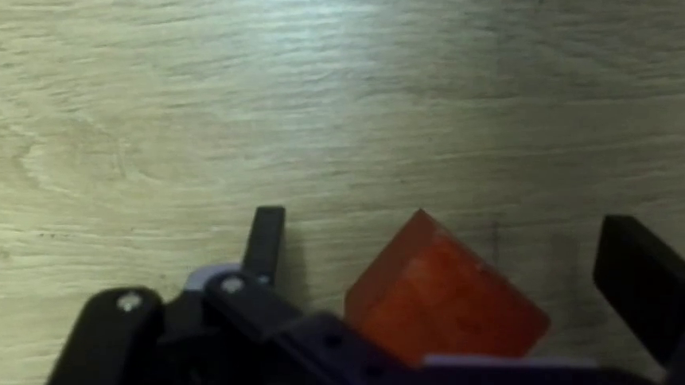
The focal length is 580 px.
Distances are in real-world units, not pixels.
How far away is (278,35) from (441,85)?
0.180 ft

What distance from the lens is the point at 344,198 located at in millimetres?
191

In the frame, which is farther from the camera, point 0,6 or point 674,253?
point 0,6

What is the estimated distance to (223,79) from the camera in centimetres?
18.7

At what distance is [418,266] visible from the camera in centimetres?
15.2

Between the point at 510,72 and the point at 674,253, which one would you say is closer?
the point at 674,253

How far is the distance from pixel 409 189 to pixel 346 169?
21mm

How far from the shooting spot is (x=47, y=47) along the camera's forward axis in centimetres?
18.6

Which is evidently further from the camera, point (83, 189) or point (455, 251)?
point (83, 189)

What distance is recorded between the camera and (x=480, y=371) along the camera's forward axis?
3.80 inches

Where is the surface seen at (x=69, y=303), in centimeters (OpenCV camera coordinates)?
(-9.1, 3.7, 19.3)

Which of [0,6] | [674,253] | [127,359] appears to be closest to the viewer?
[127,359]

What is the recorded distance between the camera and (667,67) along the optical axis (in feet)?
0.615

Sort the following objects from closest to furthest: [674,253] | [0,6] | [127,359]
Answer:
[127,359] < [674,253] < [0,6]

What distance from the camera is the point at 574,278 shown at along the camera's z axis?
19.3cm

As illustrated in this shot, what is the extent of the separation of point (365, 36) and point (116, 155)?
3.55 inches

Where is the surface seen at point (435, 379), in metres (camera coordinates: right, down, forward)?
(0.014, 0.028, 0.087)

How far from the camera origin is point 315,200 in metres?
0.191

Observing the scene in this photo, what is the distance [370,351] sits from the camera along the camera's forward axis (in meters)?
0.091

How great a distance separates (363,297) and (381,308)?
0.017 metres

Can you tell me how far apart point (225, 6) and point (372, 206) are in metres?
0.080

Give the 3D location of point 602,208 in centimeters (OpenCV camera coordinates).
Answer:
(8.3, 0.5, 19.1)
